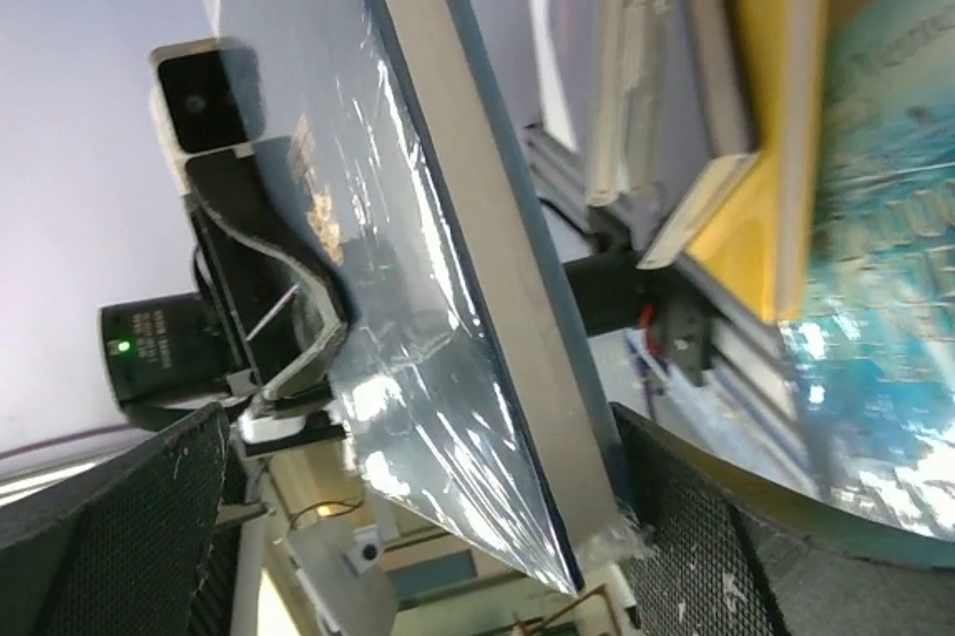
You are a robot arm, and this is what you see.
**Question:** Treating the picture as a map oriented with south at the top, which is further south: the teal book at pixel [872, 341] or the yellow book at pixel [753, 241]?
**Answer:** The yellow book.

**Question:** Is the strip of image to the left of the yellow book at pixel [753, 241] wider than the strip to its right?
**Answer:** Yes.

